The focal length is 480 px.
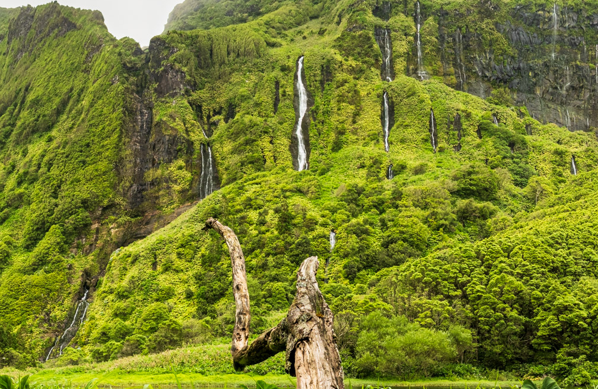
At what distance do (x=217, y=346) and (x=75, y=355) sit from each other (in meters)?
23.4

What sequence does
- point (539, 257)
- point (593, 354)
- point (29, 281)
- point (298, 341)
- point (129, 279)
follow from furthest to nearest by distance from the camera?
point (29, 281) → point (129, 279) → point (539, 257) → point (593, 354) → point (298, 341)

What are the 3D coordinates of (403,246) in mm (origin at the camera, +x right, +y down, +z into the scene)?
(11116, 5571, 49762)

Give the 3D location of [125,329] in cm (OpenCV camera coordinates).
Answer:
(-1899, 1521, 5479)

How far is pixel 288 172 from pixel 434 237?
29.6 metres

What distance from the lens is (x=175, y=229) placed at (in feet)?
237

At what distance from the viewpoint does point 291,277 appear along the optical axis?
167 ft

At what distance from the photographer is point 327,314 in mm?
2972

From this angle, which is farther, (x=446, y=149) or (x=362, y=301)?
(x=446, y=149)

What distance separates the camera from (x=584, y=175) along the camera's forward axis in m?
59.9

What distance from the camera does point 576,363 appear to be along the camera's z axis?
94.5ft

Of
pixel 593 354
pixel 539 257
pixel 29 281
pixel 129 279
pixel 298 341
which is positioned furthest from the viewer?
pixel 29 281

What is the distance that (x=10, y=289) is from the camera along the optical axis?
2987 inches

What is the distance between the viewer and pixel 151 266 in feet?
215

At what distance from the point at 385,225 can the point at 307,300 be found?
2134 inches

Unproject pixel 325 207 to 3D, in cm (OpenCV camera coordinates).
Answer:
(370, 194, 6295)

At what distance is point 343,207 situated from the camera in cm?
6144

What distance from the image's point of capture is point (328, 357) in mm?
2506

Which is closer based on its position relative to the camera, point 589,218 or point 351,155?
point 589,218

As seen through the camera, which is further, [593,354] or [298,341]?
[593,354]

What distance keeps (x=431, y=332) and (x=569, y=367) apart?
9.25 m

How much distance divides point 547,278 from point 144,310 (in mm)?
42328

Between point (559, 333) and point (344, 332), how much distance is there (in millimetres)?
15017
